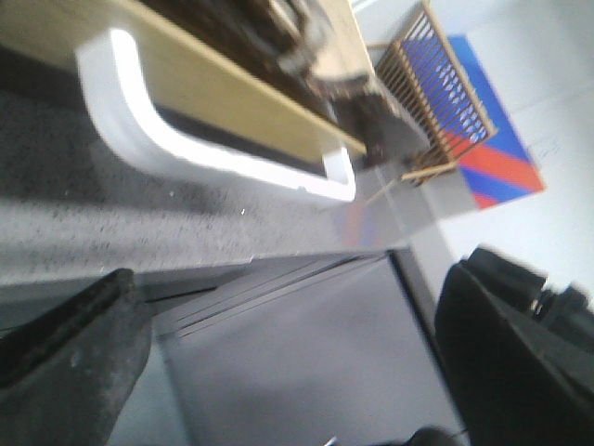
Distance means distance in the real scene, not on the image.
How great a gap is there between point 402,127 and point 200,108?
0.432ft

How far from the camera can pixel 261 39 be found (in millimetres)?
124

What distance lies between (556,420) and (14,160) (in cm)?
25.4

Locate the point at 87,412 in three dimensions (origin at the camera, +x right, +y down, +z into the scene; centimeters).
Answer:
(-3.8, 3.8, 8.3)

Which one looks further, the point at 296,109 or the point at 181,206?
the point at 181,206

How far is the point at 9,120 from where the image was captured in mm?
242

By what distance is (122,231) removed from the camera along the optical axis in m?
0.279

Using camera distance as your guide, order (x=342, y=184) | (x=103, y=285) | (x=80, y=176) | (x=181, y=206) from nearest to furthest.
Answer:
1. (x=103, y=285)
2. (x=342, y=184)
3. (x=80, y=176)
4. (x=181, y=206)

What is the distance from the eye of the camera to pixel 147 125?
10.1 cm

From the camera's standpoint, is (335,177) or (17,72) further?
(335,177)

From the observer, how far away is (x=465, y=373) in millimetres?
95

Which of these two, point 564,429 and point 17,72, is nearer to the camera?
point 564,429

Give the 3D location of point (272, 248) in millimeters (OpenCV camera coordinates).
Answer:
(-25, 45, 441)

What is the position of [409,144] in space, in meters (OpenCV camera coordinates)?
(0.069, -0.036, 0.282)

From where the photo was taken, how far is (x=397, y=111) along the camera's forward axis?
0.220 metres

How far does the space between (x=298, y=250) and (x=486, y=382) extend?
40.7 centimetres

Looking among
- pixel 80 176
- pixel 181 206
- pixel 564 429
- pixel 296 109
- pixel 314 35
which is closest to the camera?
pixel 564 429

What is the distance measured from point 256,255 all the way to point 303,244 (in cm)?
11.1

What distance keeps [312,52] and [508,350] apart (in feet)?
0.325

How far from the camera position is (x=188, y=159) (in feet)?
0.361

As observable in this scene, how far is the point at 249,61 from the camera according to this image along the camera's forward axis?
0.132 meters

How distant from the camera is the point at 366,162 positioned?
292 mm

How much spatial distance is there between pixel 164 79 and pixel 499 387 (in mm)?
106
